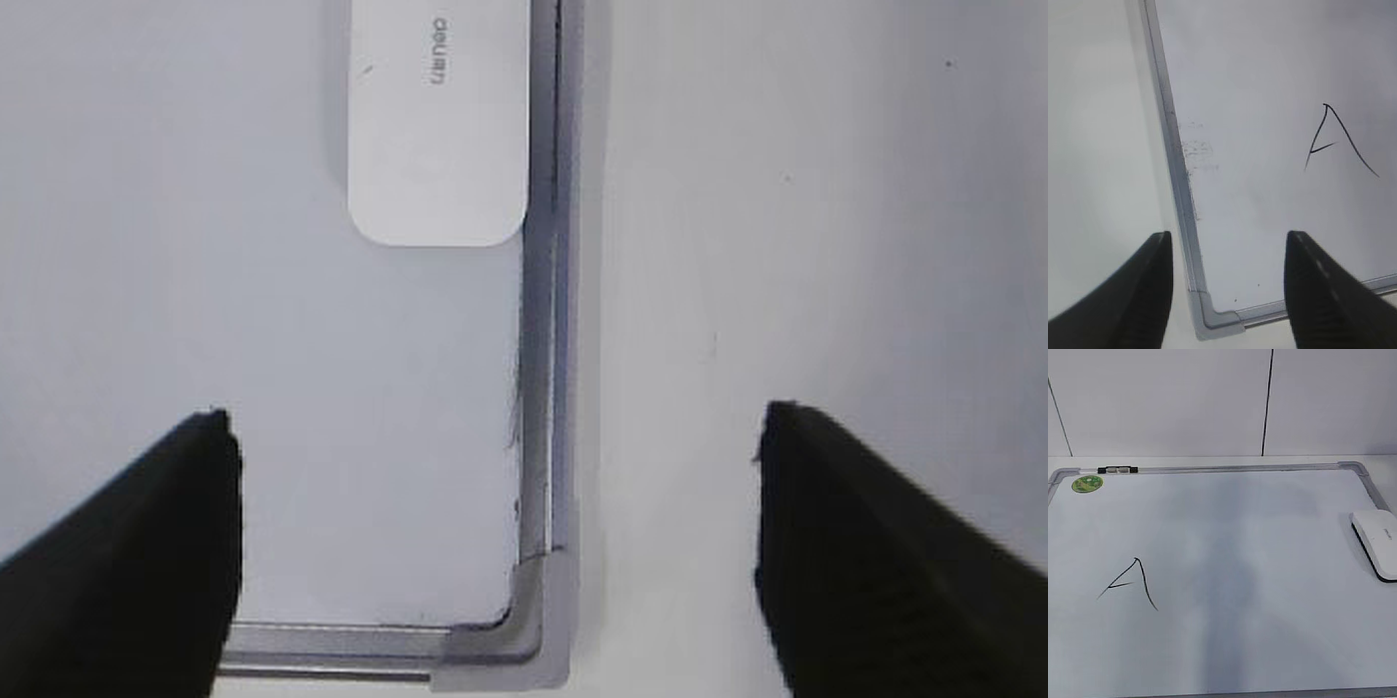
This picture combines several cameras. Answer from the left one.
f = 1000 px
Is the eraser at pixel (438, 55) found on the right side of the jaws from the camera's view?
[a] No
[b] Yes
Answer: a
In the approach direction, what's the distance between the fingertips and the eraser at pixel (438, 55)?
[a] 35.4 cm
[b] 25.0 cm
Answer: b
